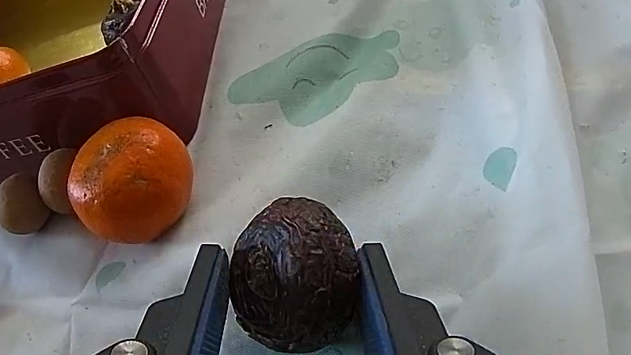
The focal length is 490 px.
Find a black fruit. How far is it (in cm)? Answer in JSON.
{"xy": [294, 264], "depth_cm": 10.1}
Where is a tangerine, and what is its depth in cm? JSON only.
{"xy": [132, 174], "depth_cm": 13.8}
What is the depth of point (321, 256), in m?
0.102
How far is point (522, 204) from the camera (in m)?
0.115
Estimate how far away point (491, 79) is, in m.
0.152
